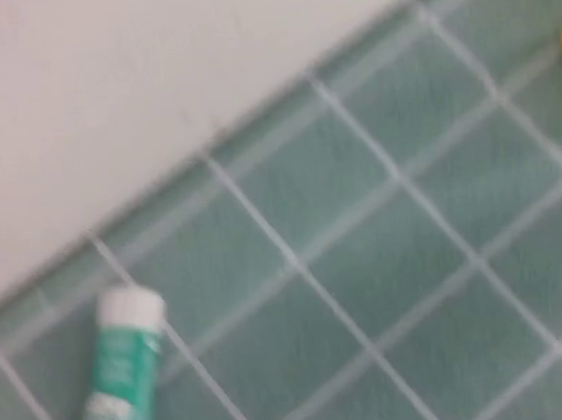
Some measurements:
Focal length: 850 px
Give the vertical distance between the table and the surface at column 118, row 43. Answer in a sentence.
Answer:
It's 7 centimeters up.
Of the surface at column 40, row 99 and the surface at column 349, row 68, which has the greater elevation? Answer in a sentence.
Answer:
The surface at column 40, row 99 is higher.
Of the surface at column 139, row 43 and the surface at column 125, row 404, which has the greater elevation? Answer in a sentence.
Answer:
The surface at column 139, row 43 is higher.
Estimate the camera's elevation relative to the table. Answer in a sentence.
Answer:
The camera is at 29 centimeters.
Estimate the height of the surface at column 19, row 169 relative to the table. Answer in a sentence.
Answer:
Its height is 5 centimeters.
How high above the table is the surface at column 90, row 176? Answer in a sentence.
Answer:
Its height is 2 centimeters.
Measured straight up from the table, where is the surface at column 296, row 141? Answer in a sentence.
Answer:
It's 0 centimeters up.
